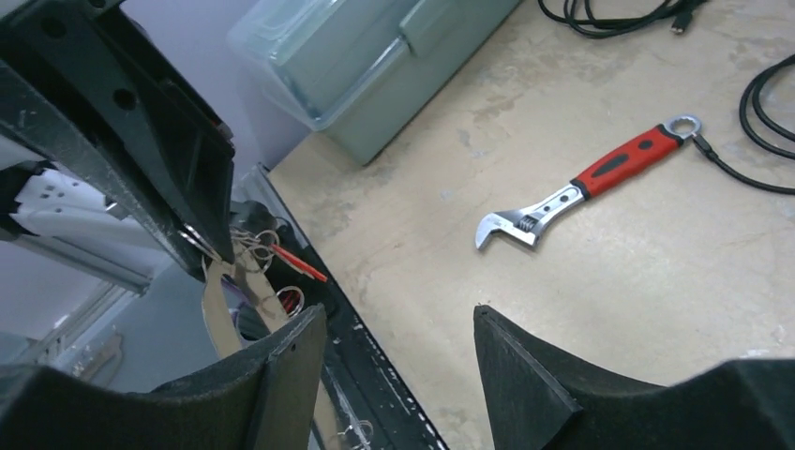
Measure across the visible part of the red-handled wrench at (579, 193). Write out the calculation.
Actual size ≈ 24.8 cm
Opposite edges: (477, 248), (697, 131)
Apparent size = √((697 − 477)² + (248 − 131)²) = 249 px
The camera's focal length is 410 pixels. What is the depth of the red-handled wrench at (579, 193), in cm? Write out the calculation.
Depth = focal length × actual size ÷ apparent size = 410 × 24.8 ÷ 249 = 40.8 cm
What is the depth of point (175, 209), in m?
0.172
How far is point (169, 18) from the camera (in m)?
0.569
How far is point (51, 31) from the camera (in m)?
0.158
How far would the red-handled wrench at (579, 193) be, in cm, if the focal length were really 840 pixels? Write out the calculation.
Depth = focal length × actual size ÷ apparent size = 840 × 24.8 ÷ 249 = 83.7 cm
